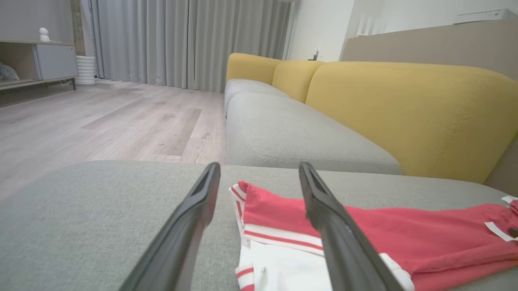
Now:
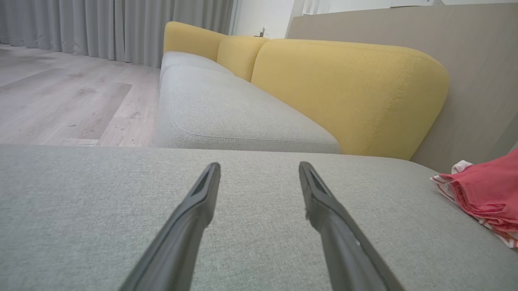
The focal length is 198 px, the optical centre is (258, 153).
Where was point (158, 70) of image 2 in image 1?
[221, 96]
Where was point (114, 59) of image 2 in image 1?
[186, 87]
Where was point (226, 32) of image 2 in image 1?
[280, 57]
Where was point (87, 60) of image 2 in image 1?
[166, 90]
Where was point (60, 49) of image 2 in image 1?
[146, 81]
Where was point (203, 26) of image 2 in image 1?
[259, 53]
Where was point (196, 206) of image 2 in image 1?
on the gripper
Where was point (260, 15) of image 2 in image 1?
[314, 39]
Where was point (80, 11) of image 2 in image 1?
[162, 51]
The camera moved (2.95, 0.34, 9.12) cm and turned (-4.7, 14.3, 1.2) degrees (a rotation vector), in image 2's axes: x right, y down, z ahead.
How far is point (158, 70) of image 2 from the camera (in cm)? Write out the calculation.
Match in image 1: (221, 96)
Lens distortion: small
Without the rotation = (221, 96) rotated by (4.7, -14.3, -1.2) degrees = (163, 74)
Shift in x = 163 - 158 = 5 px, too small to triangulate
Estimated depth: about 273.5 cm
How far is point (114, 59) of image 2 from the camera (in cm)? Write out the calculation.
Match in image 1: (186, 87)
Lens distortion: small
Without the rotation = (186, 87) rotated by (4.7, -14.3, -1.2) degrees = (117, 60)
Shift in x = 117 - 114 = 3 px, too small to triangulate
Estimated depth: about 272.4 cm
